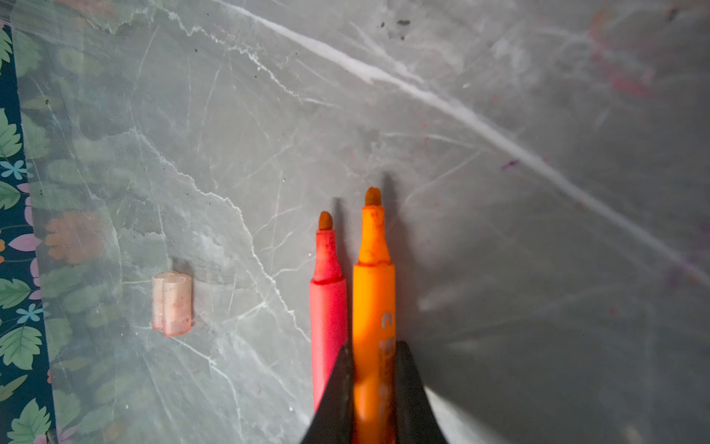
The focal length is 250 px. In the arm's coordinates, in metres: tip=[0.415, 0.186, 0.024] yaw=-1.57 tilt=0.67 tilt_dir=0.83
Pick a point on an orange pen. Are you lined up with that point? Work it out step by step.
Orange pen: pixel (373, 276)
Spot straight below the gripper: (368, 356)
Offset right in the image ≈ 0.007 m
Offset up in the image ≈ 0.032 m
Image right, in the arm's axes = (cos(yaw), sin(yaw)) = (cos(-1.57), sin(-1.57)) = (0.001, -1.000)
Image up, in the arm's axes = (-sin(yaw), cos(yaw)) = (1.000, 0.001)
Move = offset right × image right + offset up × image up = 0.007 × (0.001, -1.000) + 0.032 × (1.000, 0.001) = (0.032, -0.007) m
New position = tip + move = (0.415, 0.186) + (0.032, -0.007) = (0.447, 0.179) m
Distance to move = √(0.032² + (-0.007)²) = 0.033 m
Lined up (within 0.02 m)? 0.033 ≥ 0.02, so no
